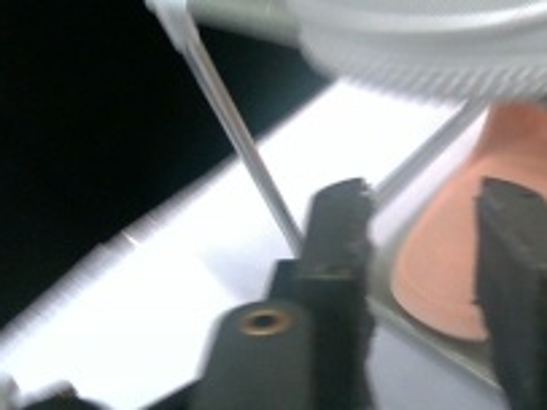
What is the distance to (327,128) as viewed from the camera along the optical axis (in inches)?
18.48

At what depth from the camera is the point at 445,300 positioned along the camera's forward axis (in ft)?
0.904

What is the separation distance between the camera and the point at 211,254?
421mm

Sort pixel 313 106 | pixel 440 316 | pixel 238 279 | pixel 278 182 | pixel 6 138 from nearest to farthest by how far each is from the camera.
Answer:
pixel 440 316, pixel 238 279, pixel 278 182, pixel 313 106, pixel 6 138

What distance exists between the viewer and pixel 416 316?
0.947 ft

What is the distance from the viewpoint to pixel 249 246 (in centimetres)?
41.0

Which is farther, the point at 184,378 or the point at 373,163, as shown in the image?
the point at 373,163

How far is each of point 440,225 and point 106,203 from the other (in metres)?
1.074

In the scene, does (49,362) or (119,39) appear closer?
(49,362)

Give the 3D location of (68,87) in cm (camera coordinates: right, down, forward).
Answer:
(-36.9, -21.7, 115.3)

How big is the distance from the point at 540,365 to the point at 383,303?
0.254 metres

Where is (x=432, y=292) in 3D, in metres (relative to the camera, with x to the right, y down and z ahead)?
(0.079, 0.044, 0.283)

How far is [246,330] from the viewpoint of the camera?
0.072 meters

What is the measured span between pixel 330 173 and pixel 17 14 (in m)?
0.839

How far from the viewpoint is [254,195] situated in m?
0.446

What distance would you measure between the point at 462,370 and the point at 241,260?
0.574 ft

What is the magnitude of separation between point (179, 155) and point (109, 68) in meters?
0.240

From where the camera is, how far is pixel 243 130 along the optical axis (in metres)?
0.309

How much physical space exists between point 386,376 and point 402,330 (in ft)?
0.083

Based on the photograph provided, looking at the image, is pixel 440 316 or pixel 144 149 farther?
pixel 144 149

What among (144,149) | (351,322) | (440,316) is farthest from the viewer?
(144,149)

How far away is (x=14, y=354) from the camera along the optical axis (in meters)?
0.433

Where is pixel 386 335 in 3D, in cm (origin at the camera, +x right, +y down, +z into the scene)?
(6.2, 7.1, 31.2)
